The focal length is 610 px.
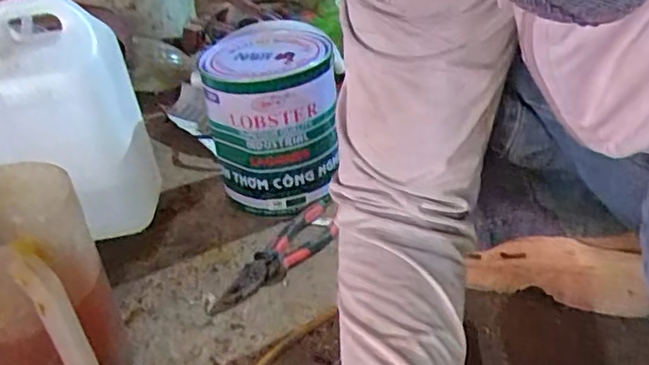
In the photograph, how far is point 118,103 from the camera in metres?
0.696

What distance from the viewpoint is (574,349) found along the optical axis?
0.559 m

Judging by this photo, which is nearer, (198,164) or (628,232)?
(628,232)

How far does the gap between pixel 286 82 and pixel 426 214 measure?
366 millimetres

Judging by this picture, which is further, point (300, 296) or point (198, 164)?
point (198, 164)

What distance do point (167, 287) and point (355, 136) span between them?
415 mm

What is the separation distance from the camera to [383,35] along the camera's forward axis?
12.95 inches

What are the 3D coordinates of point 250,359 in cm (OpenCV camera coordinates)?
(-7.1, 17.1, 59.3)

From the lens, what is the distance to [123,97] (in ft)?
2.339

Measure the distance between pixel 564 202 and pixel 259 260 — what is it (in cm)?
33.4

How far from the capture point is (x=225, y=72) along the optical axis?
2.300 feet

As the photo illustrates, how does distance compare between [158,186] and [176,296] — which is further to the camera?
[158,186]

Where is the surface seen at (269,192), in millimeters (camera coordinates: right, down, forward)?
(-68, 13, 748)

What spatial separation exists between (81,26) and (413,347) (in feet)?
1.674

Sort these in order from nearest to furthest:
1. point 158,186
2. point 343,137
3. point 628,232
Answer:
point 343,137 < point 628,232 < point 158,186

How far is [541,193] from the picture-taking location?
497mm

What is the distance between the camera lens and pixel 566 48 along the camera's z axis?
242 mm

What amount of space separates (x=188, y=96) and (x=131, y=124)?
12.47 inches

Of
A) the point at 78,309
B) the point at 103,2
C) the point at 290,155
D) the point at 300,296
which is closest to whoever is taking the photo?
the point at 78,309

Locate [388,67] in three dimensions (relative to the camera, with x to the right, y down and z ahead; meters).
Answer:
(0.034, -0.062, 0.330)

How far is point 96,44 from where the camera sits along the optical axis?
66.0 centimetres

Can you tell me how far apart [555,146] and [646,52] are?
23.1 cm

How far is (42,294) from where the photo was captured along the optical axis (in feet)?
1.383
